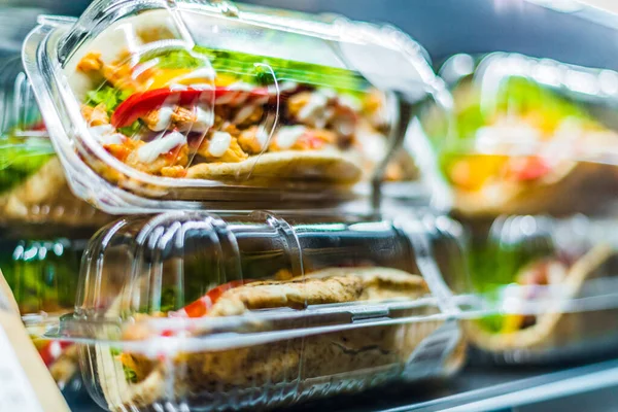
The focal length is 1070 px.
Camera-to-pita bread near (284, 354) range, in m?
The pita bread near (284, 354) sits about 0.486 m away.
